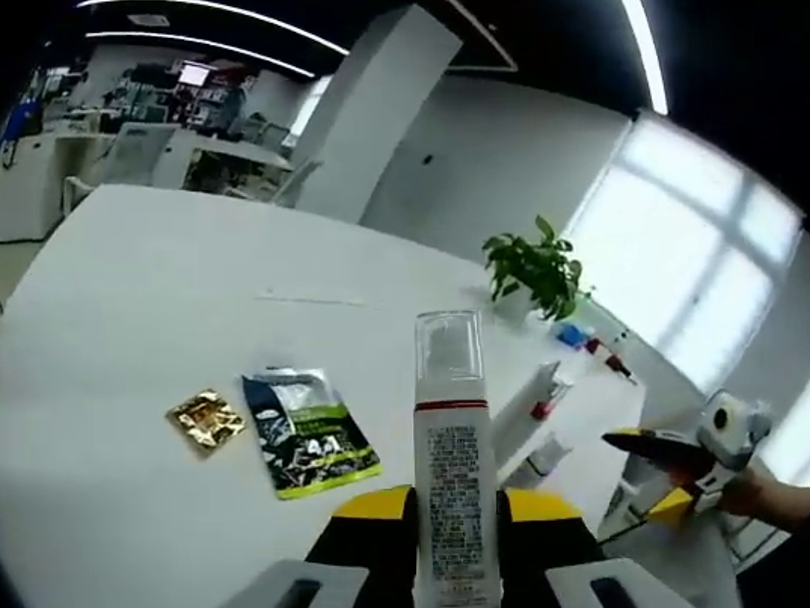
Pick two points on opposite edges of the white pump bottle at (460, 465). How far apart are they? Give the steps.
True span ≈ 2.7 cm
Opposite edges: (415, 467), (494, 464)
Span in the image = √((494 − 415)² + (467 − 464)²) = 79 px
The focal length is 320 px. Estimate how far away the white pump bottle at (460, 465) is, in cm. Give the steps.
Distance = focal length × true span ÷ span in the image = 320 × 2.7 ÷ 79 = 10.9 cm
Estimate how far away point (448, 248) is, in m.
3.10
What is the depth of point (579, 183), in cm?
232.2
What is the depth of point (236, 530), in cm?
17.7
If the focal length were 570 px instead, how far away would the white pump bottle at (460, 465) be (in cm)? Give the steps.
Distance = focal length × true span ÷ span in the image = 570 × 2.7 ÷ 79 = 19.5 cm
